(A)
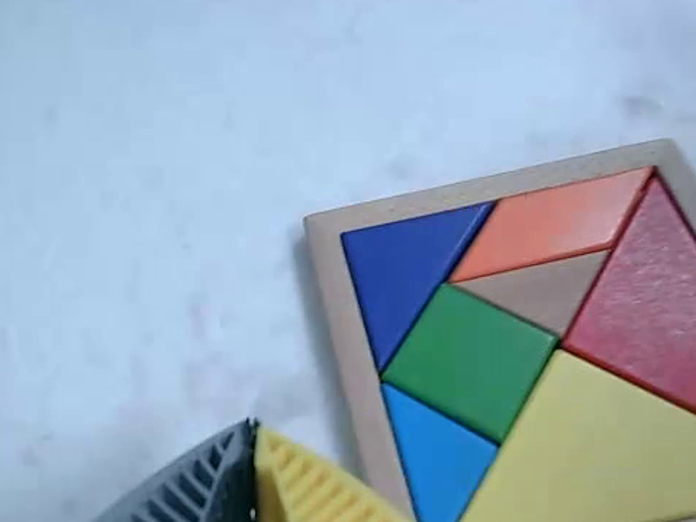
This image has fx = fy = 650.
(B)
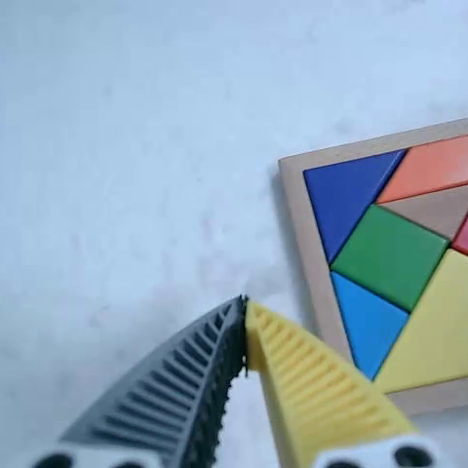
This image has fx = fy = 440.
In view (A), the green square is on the right.
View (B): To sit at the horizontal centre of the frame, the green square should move left.
